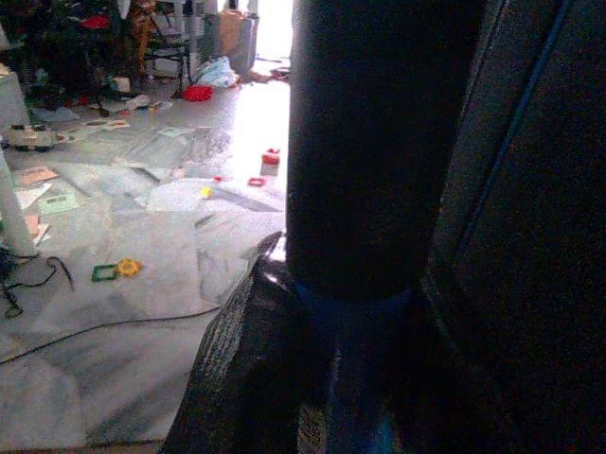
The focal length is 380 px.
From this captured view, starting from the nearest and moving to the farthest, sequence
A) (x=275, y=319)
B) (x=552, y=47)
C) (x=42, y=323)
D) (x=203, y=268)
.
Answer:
(x=275, y=319) < (x=552, y=47) < (x=42, y=323) < (x=203, y=268)

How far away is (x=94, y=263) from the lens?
4.112 feet

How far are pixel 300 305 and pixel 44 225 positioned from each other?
1.613m

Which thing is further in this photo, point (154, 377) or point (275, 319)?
point (154, 377)

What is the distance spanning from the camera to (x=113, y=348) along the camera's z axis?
1.001m

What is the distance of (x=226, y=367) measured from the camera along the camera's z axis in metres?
0.059

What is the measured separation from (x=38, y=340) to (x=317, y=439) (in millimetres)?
1178

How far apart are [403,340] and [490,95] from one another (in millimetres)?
554

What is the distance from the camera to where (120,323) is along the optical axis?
1.069 m

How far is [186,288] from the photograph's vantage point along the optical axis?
1211mm

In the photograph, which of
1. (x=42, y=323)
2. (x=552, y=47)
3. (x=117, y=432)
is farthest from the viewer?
(x=42, y=323)

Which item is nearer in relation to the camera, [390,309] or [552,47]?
[390,309]

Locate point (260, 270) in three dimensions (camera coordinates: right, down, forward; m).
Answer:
(-0.008, 0.009, 0.072)

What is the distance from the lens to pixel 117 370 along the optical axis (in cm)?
95.3

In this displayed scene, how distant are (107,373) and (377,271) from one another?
1.070 meters

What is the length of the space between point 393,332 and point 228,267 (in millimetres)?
1280

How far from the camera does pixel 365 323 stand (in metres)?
0.065

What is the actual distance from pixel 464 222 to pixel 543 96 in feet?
0.722

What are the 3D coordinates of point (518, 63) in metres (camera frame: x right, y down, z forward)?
(0.284, -0.211, 0.503)

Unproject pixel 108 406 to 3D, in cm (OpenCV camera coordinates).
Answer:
(-44.5, 41.8, 88.1)

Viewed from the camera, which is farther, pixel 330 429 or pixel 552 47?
pixel 552 47

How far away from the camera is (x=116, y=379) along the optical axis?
0.932 meters

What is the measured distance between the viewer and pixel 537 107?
519mm
